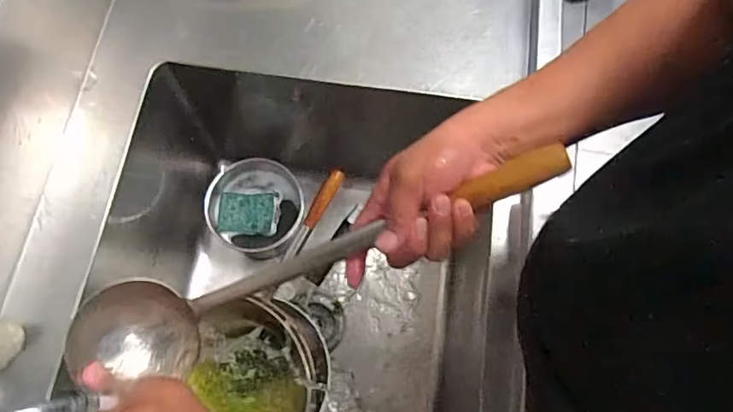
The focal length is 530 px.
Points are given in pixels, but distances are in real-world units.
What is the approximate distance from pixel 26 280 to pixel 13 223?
0.265 feet

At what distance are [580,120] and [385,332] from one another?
2.141 ft

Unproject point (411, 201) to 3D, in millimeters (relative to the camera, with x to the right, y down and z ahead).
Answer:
(37, -4, 430)

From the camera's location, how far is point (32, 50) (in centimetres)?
77.2

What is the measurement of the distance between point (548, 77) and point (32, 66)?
726 millimetres

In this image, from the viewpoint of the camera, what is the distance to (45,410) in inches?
16.62

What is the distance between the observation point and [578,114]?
44.7 cm

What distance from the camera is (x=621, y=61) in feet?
1.440

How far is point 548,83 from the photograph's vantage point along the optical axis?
1.491 ft

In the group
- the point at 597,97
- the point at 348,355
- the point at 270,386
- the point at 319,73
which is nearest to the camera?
the point at 597,97

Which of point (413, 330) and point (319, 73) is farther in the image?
point (413, 330)

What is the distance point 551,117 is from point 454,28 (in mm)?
402

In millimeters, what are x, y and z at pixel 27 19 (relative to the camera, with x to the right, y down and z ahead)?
(-485, -267, 756)

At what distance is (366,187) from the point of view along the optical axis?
1099 millimetres

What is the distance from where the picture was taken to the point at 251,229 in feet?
3.225

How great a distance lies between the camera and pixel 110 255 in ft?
3.289

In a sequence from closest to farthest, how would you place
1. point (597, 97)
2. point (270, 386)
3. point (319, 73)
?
point (597, 97), point (319, 73), point (270, 386)

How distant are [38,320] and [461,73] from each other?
669 mm

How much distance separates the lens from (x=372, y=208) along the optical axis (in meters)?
0.467

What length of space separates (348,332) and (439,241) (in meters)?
0.608

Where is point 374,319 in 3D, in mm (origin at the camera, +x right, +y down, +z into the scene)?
(16, 217, 1012)

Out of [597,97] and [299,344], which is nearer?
[597,97]
